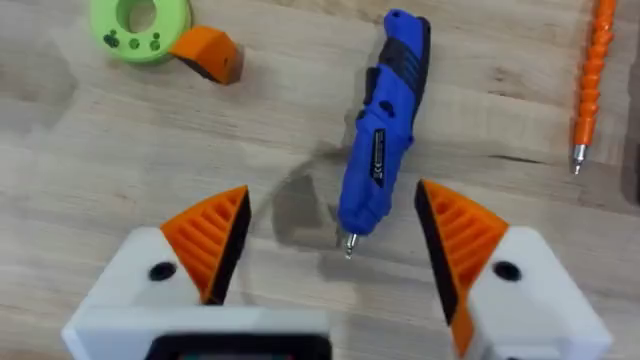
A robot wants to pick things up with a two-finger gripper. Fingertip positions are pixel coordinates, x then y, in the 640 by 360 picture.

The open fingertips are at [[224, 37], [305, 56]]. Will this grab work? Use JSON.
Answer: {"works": false, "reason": "misses"}

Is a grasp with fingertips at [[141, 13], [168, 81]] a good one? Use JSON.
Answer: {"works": false, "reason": "misses"}

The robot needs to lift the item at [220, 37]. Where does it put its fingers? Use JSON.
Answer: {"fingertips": [[160, 39], [240, 60]]}

